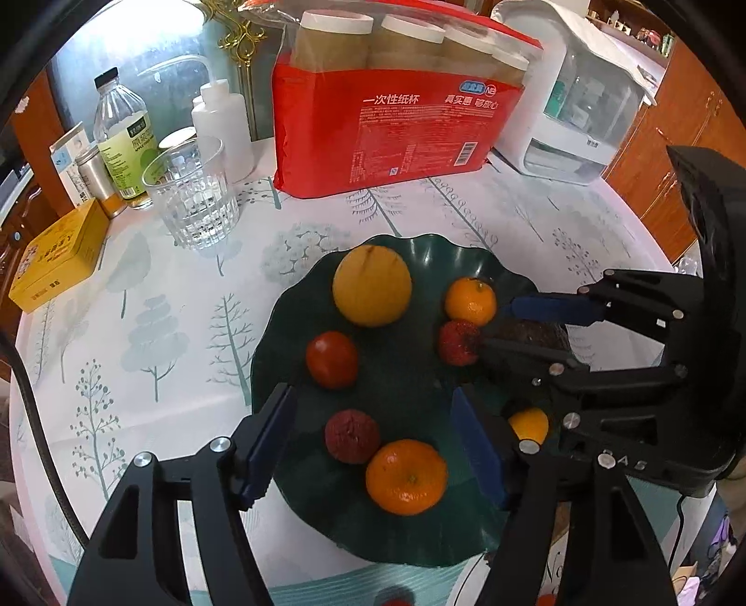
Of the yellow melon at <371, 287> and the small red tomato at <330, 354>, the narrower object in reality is the small red tomato.
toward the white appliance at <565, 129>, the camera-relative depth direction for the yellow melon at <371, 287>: farther
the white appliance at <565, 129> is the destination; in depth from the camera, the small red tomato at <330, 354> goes farther
